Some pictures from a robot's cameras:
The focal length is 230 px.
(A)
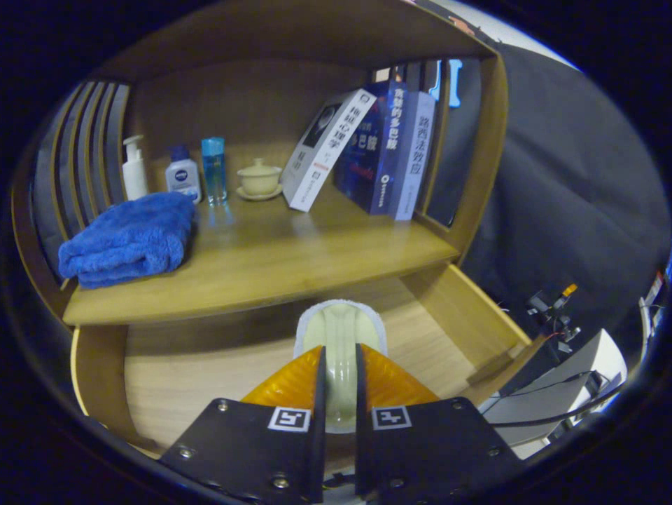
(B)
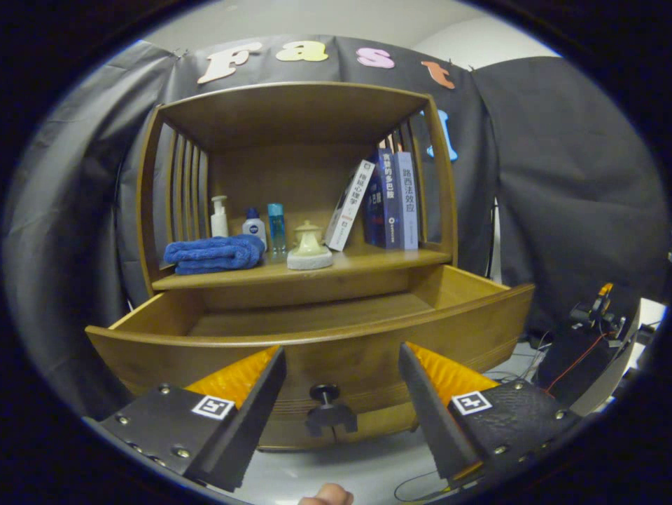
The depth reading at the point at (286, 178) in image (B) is 0.64 metres.
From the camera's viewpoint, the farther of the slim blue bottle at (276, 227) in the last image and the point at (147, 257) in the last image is the slim blue bottle at (276, 227) in the last image.
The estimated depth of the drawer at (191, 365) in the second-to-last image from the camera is 0.22 metres.
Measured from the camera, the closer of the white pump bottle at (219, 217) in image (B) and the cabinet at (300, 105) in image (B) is the cabinet.
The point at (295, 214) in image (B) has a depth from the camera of 0.66 metres.
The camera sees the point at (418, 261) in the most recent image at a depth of 0.37 metres.
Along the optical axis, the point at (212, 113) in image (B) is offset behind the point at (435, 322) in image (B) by 0.17 metres.
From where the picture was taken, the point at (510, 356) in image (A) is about 0.18 metres away.
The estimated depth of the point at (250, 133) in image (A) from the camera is 0.38 metres.
